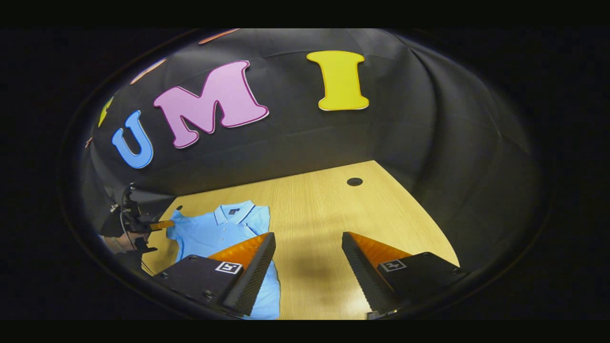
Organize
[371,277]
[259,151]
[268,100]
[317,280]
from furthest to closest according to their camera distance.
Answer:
[259,151] > [268,100] > [317,280] > [371,277]

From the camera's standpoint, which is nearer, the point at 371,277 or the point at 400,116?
the point at 371,277

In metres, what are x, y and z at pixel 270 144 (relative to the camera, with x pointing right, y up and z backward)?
(-0.116, 0.145, -0.457)

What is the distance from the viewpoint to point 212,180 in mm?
550

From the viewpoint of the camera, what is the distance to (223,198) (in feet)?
1.794

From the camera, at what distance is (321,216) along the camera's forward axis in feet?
1.295

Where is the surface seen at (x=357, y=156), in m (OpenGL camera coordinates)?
(0.208, 0.123, -0.545)

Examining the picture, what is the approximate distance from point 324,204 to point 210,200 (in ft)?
1.674

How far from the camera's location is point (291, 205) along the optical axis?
45.2cm

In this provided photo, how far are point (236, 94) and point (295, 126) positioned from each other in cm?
22.5

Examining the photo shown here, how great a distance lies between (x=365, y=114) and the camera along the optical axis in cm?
39.4

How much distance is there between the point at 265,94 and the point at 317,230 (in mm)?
444

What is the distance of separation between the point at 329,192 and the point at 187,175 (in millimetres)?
630

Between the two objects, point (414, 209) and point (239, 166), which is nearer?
point (414, 209)

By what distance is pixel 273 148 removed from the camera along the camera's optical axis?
47.3cm

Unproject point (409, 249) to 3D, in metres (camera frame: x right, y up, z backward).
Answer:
(0.249, -0.180, -0.229)

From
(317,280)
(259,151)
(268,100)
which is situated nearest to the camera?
(317,280)

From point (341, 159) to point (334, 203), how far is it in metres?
0.226

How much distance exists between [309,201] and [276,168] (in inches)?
8.01

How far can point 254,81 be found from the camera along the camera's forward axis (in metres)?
0.265

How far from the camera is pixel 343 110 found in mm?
383

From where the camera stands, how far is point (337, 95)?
0.339m

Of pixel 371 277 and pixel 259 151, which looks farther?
pixel 259 151
